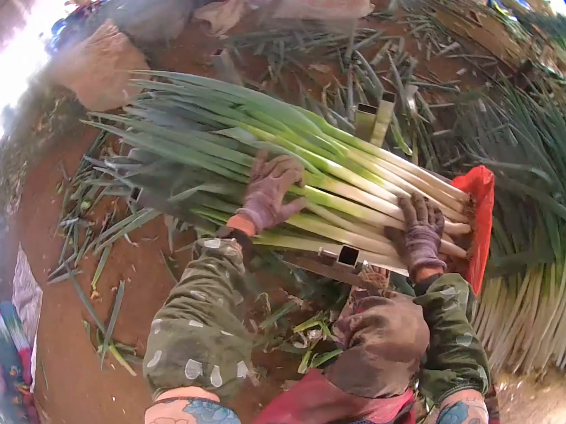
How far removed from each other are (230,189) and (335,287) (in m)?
0.448

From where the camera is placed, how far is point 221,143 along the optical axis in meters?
0.469

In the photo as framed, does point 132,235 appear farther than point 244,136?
Yes

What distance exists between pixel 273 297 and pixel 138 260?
0.578 metres

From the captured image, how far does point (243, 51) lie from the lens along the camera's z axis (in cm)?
103.2

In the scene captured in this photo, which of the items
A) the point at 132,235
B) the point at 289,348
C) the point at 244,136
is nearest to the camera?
the point at 244,136

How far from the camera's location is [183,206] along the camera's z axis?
18.95 inches

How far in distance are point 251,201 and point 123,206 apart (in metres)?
0.819

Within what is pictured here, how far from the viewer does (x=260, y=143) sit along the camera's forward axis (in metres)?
0.456

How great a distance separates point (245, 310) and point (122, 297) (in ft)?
1.890

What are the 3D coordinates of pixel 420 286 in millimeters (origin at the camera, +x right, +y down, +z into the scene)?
(244, 129, 355)

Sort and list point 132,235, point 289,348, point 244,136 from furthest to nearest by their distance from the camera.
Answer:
point 132,235 → point 289,348 → point 244,136

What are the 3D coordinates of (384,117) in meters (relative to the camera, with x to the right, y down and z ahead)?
(0.190, -0.175, 0.389)

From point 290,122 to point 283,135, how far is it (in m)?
0.038

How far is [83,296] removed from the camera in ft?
2.759

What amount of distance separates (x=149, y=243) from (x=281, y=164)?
699 millimetres

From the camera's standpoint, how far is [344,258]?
30.4 centimetres

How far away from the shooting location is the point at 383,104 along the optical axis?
1.180ft

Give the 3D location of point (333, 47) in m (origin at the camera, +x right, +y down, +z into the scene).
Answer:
(0.258, -0.795, 0.938)

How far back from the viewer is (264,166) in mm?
435

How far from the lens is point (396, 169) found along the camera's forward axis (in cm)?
47.4

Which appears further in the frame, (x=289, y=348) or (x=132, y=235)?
(x=132, y=235)
